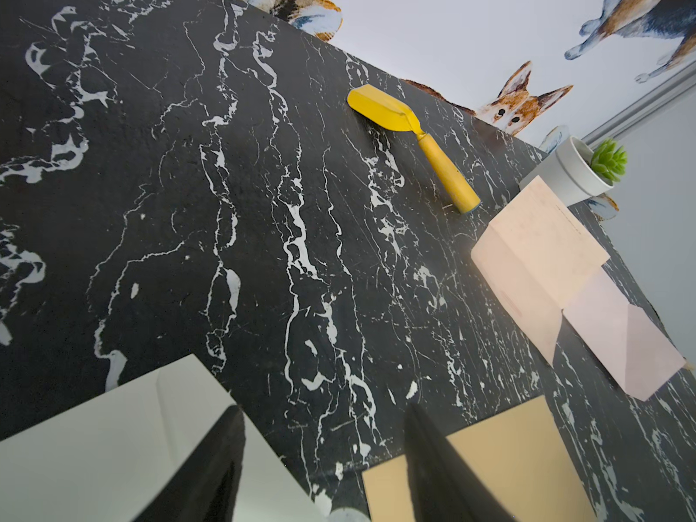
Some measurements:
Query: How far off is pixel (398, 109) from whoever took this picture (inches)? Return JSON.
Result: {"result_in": 13.7}
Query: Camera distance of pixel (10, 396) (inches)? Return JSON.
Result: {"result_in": 4.5}
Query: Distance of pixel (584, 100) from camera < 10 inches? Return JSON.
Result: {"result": false}
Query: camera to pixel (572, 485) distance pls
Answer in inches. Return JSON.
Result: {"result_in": 10.7}
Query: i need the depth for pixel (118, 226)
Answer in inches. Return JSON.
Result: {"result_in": 6.3}
